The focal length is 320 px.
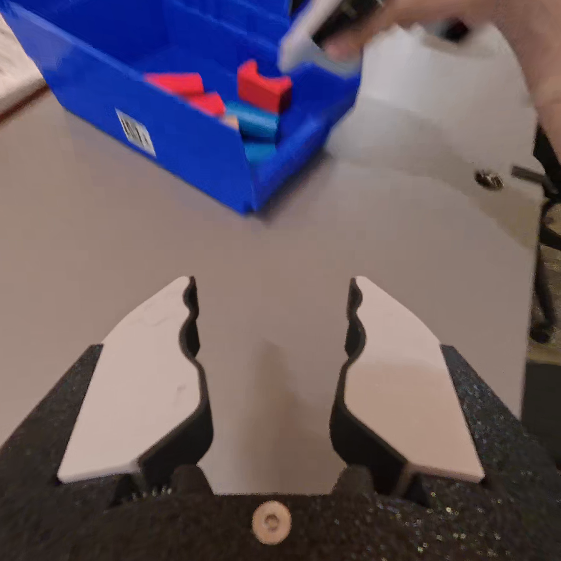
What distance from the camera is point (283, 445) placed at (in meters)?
0.226

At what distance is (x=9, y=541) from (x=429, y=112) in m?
0.569

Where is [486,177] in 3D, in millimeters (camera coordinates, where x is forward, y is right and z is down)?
(398, 246, -120)

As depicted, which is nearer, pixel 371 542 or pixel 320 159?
pixel 371 542

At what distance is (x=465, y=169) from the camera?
404 millimetres

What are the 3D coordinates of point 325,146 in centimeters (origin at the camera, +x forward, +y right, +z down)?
(40.0, 5.3, -15.8)

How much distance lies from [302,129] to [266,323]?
0.639 feet

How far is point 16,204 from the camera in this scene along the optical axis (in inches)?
12.16

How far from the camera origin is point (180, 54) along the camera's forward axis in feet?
1.507

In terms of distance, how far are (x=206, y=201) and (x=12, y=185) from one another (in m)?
0.190

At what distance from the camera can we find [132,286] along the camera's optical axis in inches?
10.97

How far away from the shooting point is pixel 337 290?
0.299 metres

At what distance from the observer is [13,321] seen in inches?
9.88

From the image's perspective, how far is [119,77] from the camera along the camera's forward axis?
0.268 m

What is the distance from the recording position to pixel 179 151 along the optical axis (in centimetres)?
30.3

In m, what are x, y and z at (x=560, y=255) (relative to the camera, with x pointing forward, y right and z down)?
(1.379, 1.176, -0.098)

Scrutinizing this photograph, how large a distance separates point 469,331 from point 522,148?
0.297 meters

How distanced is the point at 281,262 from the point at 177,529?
269 millimetres
